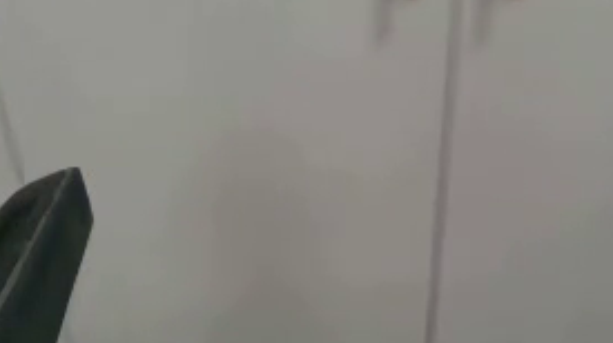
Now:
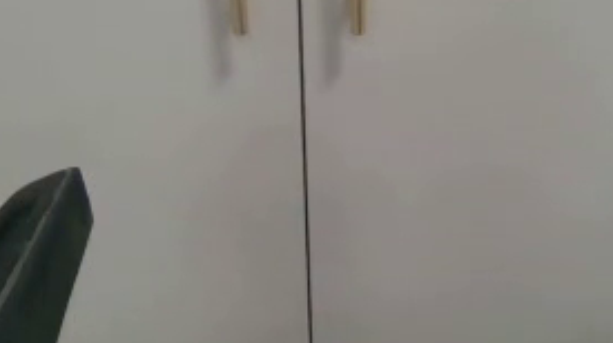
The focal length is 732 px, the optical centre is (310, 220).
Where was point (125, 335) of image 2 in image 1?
[260, 285]
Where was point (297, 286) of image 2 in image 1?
[426, 236]
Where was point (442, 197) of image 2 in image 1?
[568, 150]
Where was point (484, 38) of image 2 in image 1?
out of view
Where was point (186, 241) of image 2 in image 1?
[329, 193]
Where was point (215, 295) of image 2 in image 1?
[349, 245]
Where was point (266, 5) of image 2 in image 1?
out of view
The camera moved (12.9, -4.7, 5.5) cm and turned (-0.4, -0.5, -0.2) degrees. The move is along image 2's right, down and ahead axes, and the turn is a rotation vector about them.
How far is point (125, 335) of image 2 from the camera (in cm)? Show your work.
Same point in image 1: (260, 285)
Lens distortion: small
Without the rotation = (260, 285) rotated by (0.4, 0.5, 0.2) degrees = (266, 280)
Disparity in x = 266 - 125 = 141 px
Pixels from centre = 266 - 310 = -44 px
Depth = (focal length · move right - pixels from centre · move ahead) / disparity = (732 · 12.9 - (-44) · 5.5) / 141 = (9442.8 - (-242)) / 141 = 9684.8 / 141 = 68.7 cm
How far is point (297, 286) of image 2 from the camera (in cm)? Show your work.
Same point in image 1: (426, 236)
Lens distortion: small
Without the rotation = (426, 236) rotated by (0.4, 0.5, 0.2) degrees = (432, 231)
Disparity in x = 432 - 297 = 135 px
Pixels from centre = 432 - 310 = 122 px
Depth = (focal length · move right - pixels from centre · move ahead) / disparity = (732 · 12.9 - 122 · 5.5) / 135 = (9442.8 - 671) / 135 = 8771.8 / 135 = 65.0 cm
